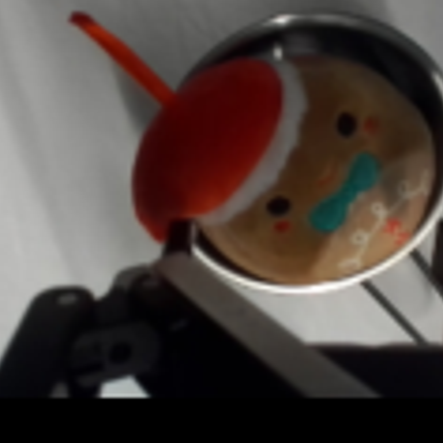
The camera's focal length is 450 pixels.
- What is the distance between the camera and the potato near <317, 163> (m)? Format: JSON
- {"answer_m": 0.162}
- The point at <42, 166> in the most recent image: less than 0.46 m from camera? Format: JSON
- {"answer": true}
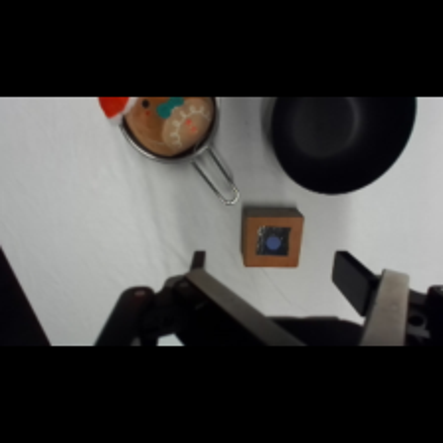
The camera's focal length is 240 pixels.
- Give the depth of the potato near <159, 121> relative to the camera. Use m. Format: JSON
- {"answer_m": 0.276}
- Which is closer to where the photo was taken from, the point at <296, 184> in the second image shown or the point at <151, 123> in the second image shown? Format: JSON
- {"answer": "point at <151, 123> in the second image shown"}
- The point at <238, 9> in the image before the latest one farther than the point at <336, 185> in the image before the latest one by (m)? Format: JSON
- {"answer_m": 0.035}
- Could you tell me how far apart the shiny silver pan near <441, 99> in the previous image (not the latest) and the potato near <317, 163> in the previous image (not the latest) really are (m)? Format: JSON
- {"answer_m": 0.060}
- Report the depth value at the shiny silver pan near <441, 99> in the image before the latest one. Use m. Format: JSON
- {"answer_m": 0.174}
